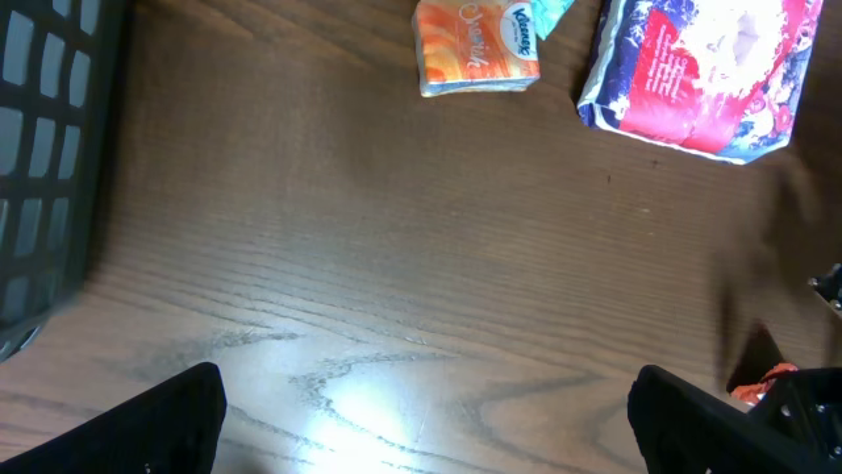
Reaching the orange glossy snack packet near [475, 34] means the fingers travel 0.03 m to the right, 0.07 m up and 0.21 m forward.
